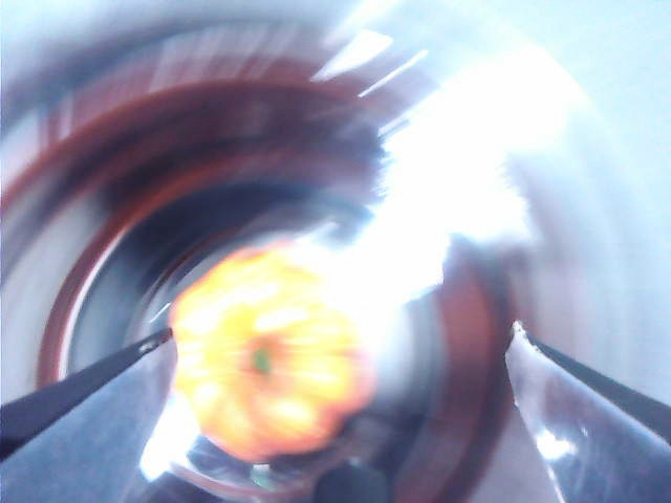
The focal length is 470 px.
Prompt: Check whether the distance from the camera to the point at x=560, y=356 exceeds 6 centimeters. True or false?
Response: True.

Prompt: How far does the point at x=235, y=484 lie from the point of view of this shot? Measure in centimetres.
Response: 21.7

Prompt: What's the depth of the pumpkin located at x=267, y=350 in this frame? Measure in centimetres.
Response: 16.9

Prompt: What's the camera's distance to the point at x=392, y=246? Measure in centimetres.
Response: 26.1

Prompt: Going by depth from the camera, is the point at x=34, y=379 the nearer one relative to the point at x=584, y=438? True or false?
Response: False.

